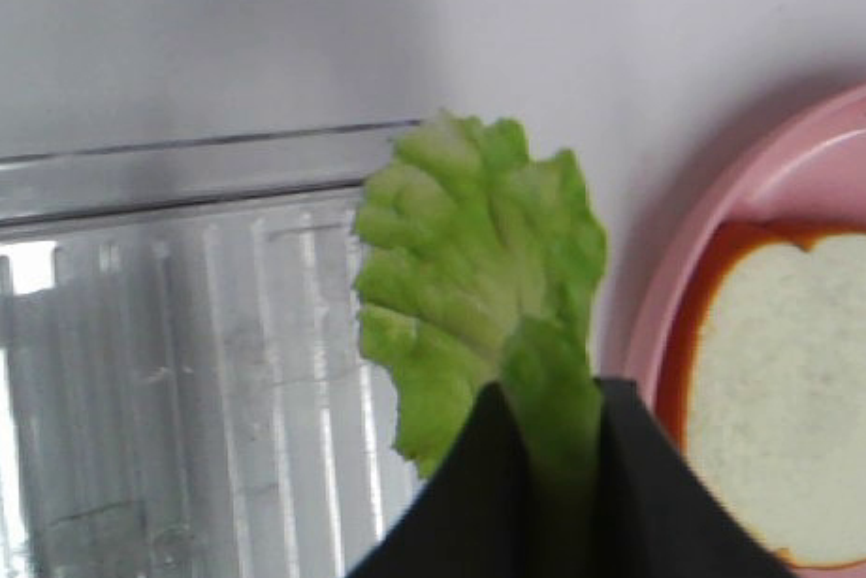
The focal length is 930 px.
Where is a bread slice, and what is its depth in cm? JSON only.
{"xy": [846, 371], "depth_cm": 27.3}
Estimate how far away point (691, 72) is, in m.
0.278
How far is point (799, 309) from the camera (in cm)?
26.6
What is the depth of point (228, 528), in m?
0.232
